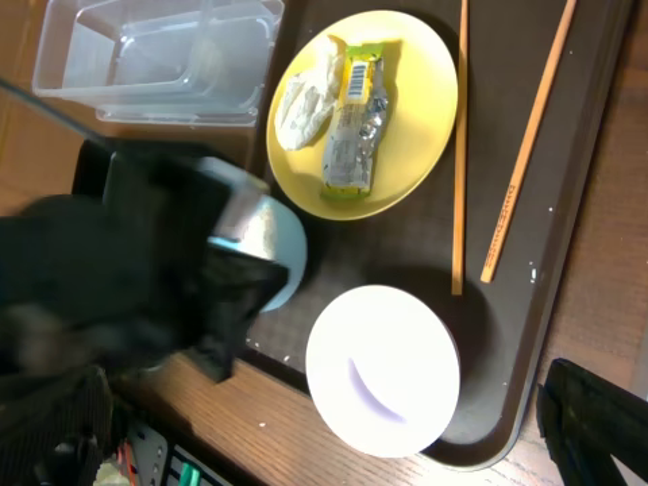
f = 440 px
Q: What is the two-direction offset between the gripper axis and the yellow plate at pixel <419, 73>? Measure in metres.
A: 0.081 metres right; 0.047 metres up
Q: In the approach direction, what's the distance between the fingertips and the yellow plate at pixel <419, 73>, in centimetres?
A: approximately 31.2 centimetres
